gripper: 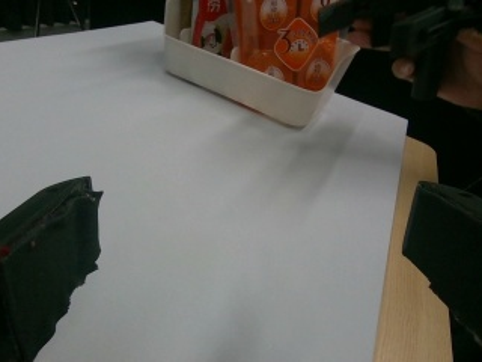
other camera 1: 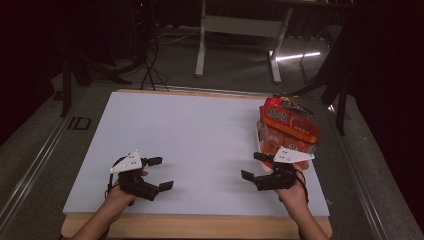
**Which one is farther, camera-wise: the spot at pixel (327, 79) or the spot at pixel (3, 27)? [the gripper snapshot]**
spot at pixel (3, 27)

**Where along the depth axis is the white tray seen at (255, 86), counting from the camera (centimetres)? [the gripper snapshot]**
39.0

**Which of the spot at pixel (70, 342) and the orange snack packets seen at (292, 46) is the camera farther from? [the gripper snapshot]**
orange snack packets seen at (292, 46)

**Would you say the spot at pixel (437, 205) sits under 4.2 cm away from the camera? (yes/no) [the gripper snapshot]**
No

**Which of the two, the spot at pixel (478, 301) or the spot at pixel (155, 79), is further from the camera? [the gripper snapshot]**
spot at pixel (155, 79)

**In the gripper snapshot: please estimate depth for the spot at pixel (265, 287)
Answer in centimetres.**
20.9

